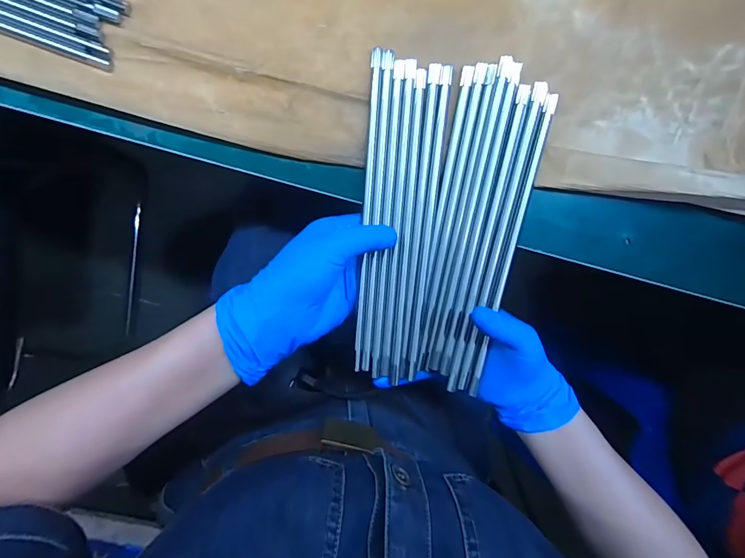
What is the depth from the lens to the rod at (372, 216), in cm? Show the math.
Edges: (383, 51), (358, 370)
Real span parallel to the image plane ~ 23.7 cm
Apparent span = sqrt((383 - 358)**2 + (370 - 51)**2) = 320 px
Focal length ~ 410 px
Distance from the camera = focal length * real span / apparent span = 410 * 23.7 / 320 = 30.4 cm
